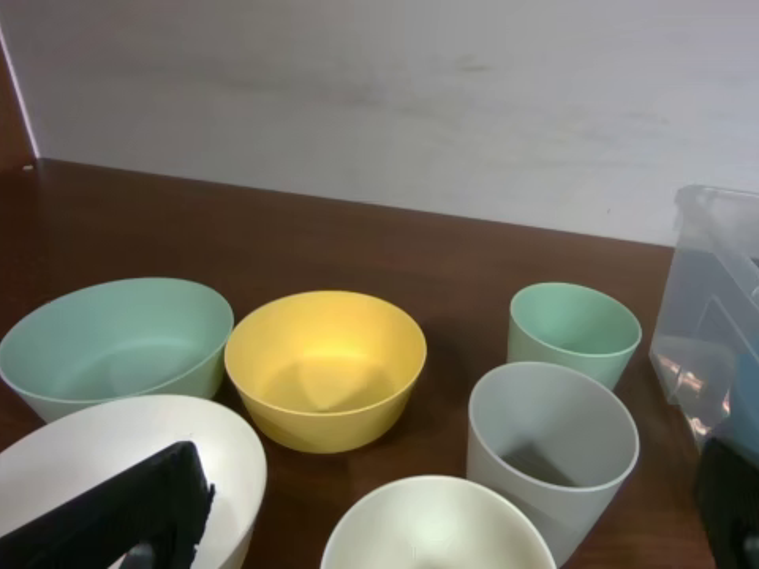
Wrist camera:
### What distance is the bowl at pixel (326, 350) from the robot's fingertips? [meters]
roughly 0.290 m

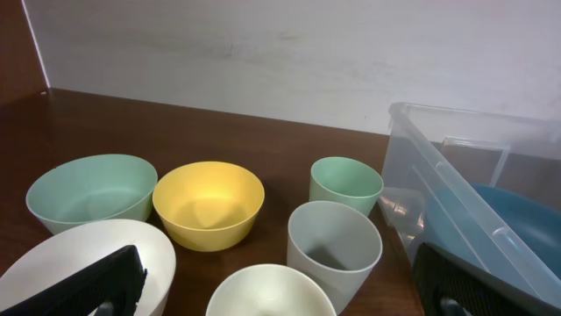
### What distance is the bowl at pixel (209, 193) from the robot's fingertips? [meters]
roughly 0.289 m

